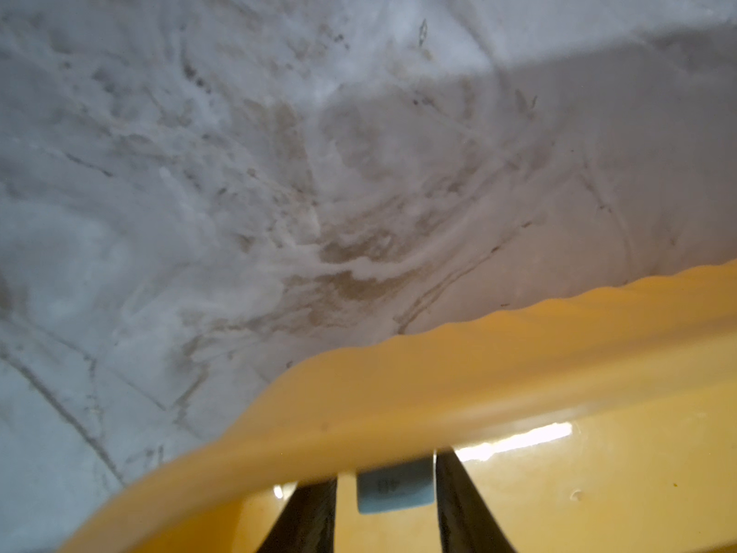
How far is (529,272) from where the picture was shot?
0.095 metres

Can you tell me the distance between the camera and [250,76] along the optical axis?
0.295ft

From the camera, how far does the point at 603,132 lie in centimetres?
9.0

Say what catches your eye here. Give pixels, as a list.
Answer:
- storage box (525, 349)
- pale blue eraser (394, 489)

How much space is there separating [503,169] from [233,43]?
8.2 centimetres

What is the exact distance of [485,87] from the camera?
0.089 metres

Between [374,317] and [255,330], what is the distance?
1.46 inches

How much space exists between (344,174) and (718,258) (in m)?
0.123

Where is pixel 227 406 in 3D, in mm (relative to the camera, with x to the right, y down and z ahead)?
(-45, 39, 102)

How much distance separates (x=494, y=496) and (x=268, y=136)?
131 mm

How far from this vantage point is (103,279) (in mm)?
98

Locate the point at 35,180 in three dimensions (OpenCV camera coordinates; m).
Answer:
(-0.093, -0.025, 0.094)

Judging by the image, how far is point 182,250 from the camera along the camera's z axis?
96 millimetres

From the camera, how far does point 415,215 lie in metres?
0.094

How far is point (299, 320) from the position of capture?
0.098 metres
